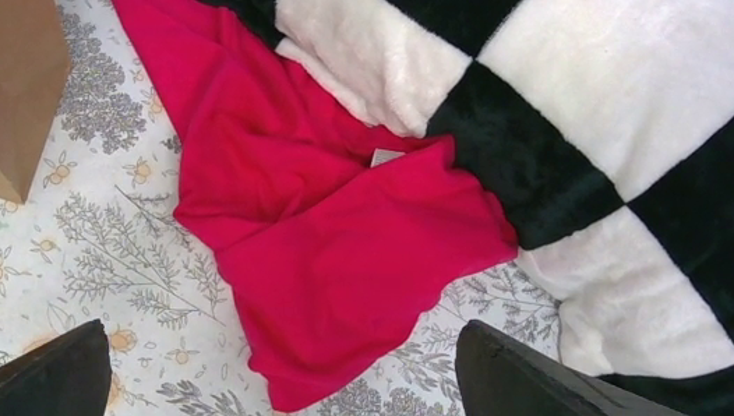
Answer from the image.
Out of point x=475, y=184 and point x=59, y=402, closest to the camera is point x=59, y=402.
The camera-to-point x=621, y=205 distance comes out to 447 millimetres.
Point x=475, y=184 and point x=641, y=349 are 183 millimetres apart.
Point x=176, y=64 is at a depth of 479 millimetres.
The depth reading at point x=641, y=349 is 497 millimetres.
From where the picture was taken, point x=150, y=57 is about 478 millimetres away.
